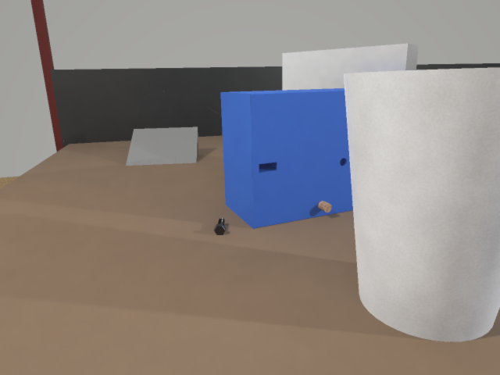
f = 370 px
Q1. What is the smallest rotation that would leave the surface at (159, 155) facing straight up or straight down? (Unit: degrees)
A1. About 30 deg.

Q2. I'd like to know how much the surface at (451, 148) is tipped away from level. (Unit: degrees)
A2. About 83 deg.

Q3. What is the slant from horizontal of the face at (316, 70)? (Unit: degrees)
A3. About 90 deg.

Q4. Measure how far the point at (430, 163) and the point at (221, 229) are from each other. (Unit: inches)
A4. About 6.6 inches.

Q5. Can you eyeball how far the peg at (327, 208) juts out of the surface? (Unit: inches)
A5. About 0.3 inches.

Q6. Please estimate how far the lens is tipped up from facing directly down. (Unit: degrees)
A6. About 74 deg.

